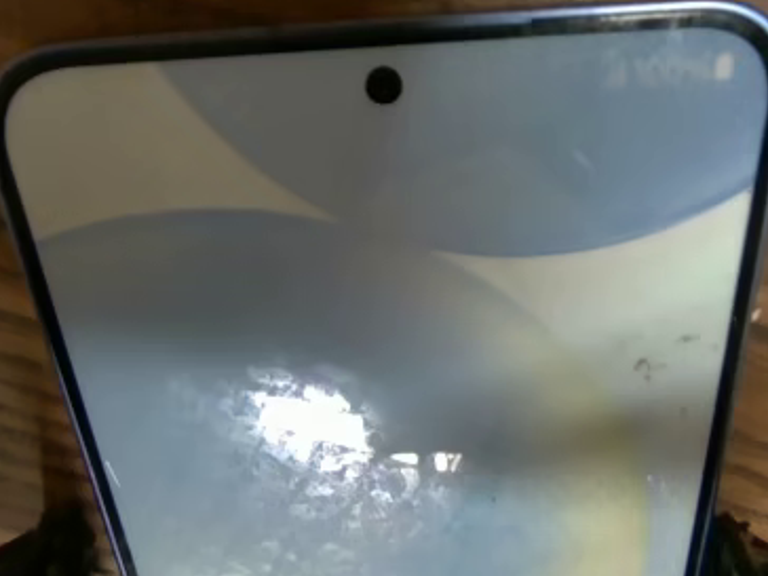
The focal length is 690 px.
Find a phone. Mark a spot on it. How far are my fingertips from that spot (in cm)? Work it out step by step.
Where the fingertips would meet: at (391, 558), depth: about 9.5 cm
Phone: at (389, 233), depth: about 7.4 cm
Forward = object depth - fingertip depth = 7.4 - 9.5 = -2.1 cm
Right of the fingertips: about 0.0 cm
Down from the fingertips: about -4.3 cm
Straight-line distance = sqrt(forward^2 + right^2 + down^2) = sqrt((-2.1)^2 + 0.0^2 + (-4.3)^2) = 4.8 cm
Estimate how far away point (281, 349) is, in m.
0.079
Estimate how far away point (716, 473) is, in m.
0.090
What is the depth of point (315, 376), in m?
0.081
